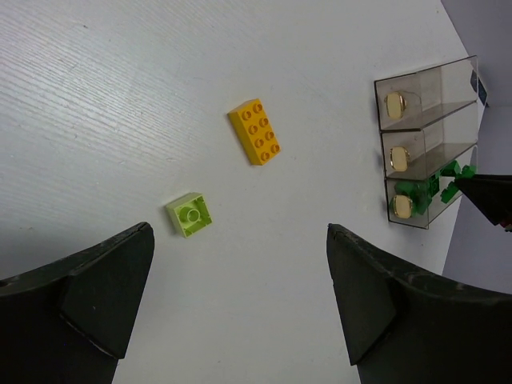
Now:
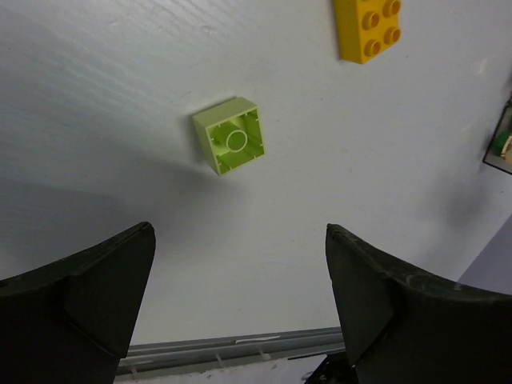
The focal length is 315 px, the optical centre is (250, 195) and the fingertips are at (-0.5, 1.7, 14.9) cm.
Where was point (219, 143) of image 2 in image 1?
[184, 220]
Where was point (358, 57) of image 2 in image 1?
[259, 162]
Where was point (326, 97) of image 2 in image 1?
[249, 187]
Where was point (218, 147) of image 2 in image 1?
[184, 223]
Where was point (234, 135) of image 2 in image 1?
[191, 212]
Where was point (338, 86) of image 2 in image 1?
[254, 180]
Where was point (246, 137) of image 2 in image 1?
[199, 213]
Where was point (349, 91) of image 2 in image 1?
[262, 182]
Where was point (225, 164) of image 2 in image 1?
[188, 231]
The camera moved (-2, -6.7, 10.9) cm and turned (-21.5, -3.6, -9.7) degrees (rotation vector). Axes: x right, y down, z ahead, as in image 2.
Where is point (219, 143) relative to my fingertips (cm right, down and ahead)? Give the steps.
Match in image 1: (184, 220)
Lens distortion: small
Without the rotation = (184, 220) rotated by (21.5, 3.6, 9.7) degrees = (209, 89)
Parallax in y = 89 − 143 = -54 px
Pixels from centre = 89 − 195 = -106 px
Depth = (focal length × move down − pixels from centre × move ahead) ÷ parallax = (315 × (-6.7) − (-106) × 10.9) ÷ (-54) = (-2110.5 − (-1155.4)) ÷ (-54) = -955.1 ÷ (-54) = 17.7 cm
Right of the camera = (x − centre x) × depth ÷ focal length = (219 − 250) × 17.7 ÷ 315 = -1.7 cm
Down from the camera = (y − centre y) × depth ÷ focal length = (143 − 195) × 17.7 ÷ 315 = -2.9 cm
From the fingertips = (right, down, depth) − fingertips = (-1.7, -2.9, 17.7) − (-0.5, 1.7, 14.9) = (-1.2, -4.6, 2.8) cm
Would the fingertips close on that exact spot? no
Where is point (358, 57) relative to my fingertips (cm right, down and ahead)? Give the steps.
Match in image 1: (259, 162)
Lens distortion: small
Without the rotation = (259, 162) rotated by (21.5, 3.6, 9.7) degrees = (298, 35)
Parallax in x = 298 − 358 = -60 px
Pixels from centre = 298 − 250 = 48 px
Depth = (focal length × move right − pixels from centre × move ahead) ÷ parallax = (315 × (-2) − 48 × 10.9) ÷ (-60) = (-630 − 523.2) ÷ (-60) = -1153.2 ÷ (-60) = 19.2 cm
Right of the camera = (x − centre x) × depth ÷ focal length = (358 − 250) × 19.2 ÷ 315 = 6.6 cm
Down from the camera = (y − centre y) × depth ÷ focal length = (57 − 195) × 19.2 ÷ 315 = -8.4 cm
From the fingertips = (right, down, depth) − fingertips = (6.6, -8.4, 19.2) − (-0.5, 1.7, 14.9) = (7.1, -10.1, 4.3) cm
Would the fingertips close on that exact spot? no
